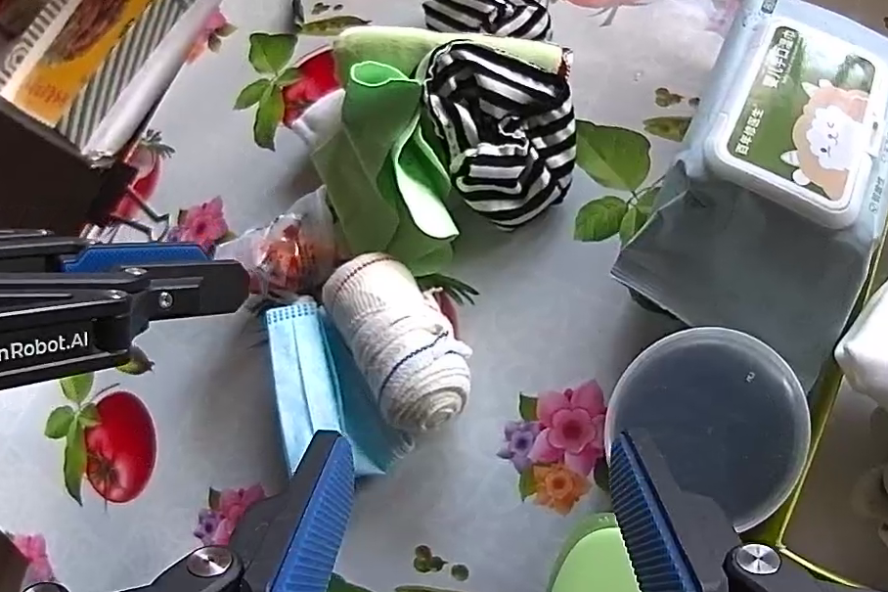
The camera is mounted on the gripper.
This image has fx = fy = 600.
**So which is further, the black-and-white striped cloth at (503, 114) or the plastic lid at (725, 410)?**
the black-and-white striped cloth

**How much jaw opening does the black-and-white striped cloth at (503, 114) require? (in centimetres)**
6.0 cm

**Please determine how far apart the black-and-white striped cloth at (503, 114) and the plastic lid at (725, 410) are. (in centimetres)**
15.6 cm

